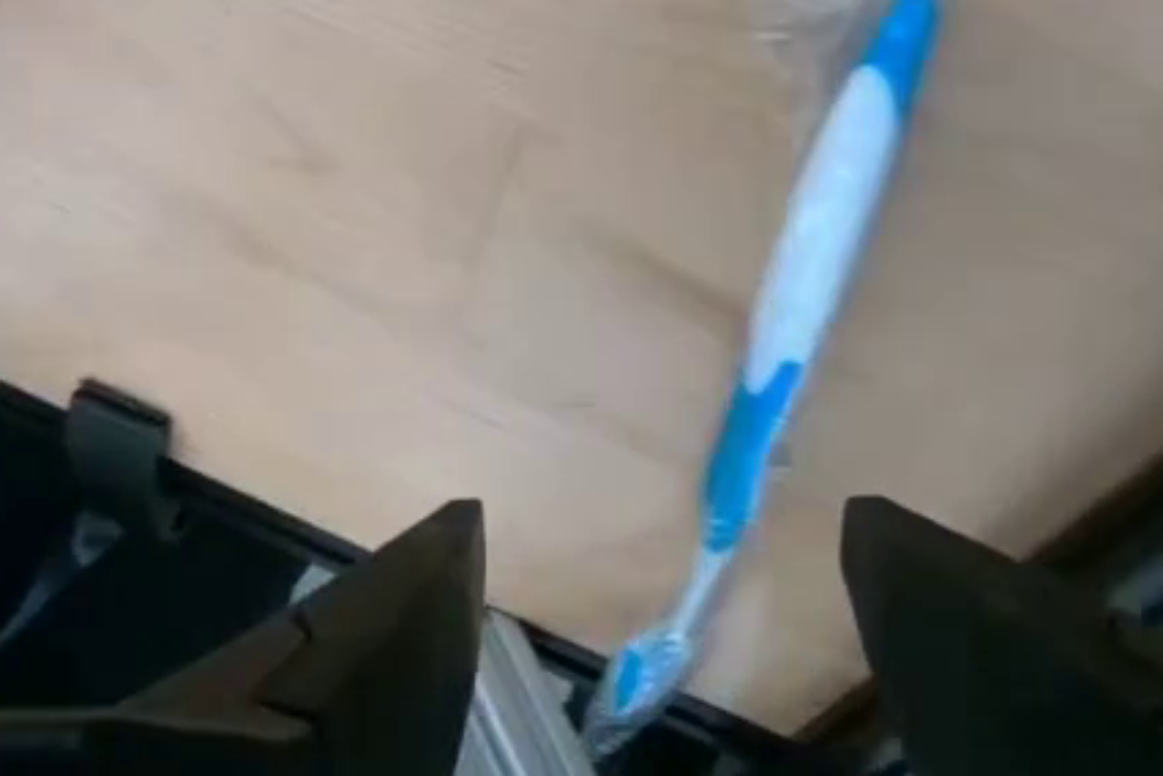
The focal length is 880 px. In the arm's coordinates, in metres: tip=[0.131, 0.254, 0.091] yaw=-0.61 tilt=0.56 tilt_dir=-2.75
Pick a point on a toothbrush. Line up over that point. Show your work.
Toothbrush: at (831, 211)
Going straight down, the gripper lands at: (771, 195)
Error right in the image: about 0.011 m
Error up in the image: about 0.003 m
Image right, in the arm's axes = (cos(yaw), sin(yaw)) = (cos(-0.61), sin(-0.61)) = (0.820, -0.573)
Image up, in the arm's axes = (-sin(yaw), cos(yaw)) = (0.573, 0.820)
Move = error right * image right + error up * image up = 0.011 * (0.820, -0.573) + 0.003 * (0.573, 0.820) = (0.011, -0.004) m
Target = tip + move = (0.131, 0.254) + (0.011, -0.004) = (0.142, 0.250) m
Distance to move = sqrt(0.011^2 + (-0.004)^2) = 0.012 m
Lined up before the move (within 0.02 m)? 0.012 < 0.02, so yes
